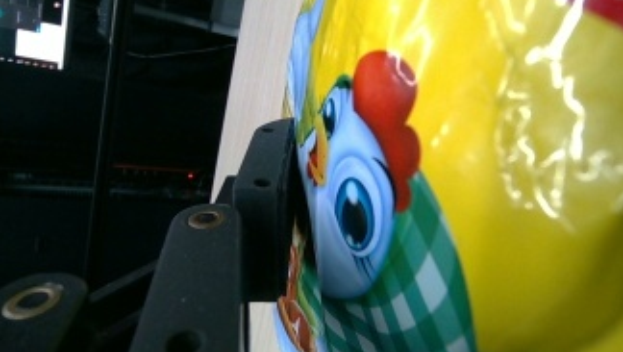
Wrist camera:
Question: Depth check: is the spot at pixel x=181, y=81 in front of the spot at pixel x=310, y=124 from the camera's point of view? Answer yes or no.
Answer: No

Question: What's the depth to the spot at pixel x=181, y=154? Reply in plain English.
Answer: Close to 1935 mm.

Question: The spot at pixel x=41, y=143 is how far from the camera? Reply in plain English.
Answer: About 1743 mm from the camera.

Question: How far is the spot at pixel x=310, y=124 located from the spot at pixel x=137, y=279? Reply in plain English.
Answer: It comes to 45 mm.

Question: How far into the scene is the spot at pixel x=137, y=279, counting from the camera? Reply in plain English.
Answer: Depth: 80 mm.

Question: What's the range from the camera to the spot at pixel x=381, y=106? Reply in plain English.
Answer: Maybe 67 mm.

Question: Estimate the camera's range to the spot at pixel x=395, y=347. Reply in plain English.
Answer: 71 mm from the camera.

